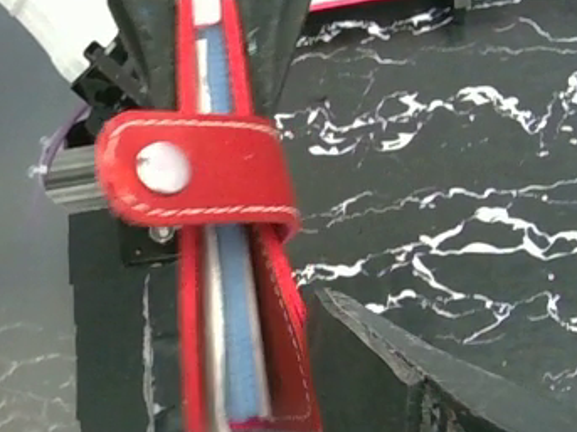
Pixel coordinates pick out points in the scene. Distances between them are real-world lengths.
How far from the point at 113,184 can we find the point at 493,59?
54.9 cm

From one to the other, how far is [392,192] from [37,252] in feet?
0.91

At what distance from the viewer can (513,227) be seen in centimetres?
54.7

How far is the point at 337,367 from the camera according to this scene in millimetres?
131

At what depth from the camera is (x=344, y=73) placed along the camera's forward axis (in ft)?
2.05

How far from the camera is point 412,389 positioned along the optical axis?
0.324ft

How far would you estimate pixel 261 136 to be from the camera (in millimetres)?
139

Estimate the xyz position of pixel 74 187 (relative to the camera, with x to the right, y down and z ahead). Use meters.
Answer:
(-0.172, -0.023, 0.570)

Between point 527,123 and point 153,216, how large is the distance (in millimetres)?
511

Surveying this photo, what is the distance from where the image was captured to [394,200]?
1.847 ft

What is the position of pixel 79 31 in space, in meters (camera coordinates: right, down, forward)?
(-0.135, -0.121, 0.459)

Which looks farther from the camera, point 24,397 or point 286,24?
point 24,397

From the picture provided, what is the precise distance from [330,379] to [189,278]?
0.03 metres

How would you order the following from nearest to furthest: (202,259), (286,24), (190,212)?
(190,212) < (202,259) < (286,24)

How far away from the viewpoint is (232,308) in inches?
5.72

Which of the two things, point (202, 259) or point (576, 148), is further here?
point (576, 148)

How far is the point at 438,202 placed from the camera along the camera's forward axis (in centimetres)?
56.1

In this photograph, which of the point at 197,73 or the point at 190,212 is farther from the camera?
the point at 197,73

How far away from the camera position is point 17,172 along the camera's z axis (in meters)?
0.60

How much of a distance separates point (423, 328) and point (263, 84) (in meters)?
0.36

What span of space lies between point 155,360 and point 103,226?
123mm

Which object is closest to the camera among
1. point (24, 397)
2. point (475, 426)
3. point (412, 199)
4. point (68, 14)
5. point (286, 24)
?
point (475, 426)

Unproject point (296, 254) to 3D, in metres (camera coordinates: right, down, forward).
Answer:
(0.004, 0.028, 0.545)
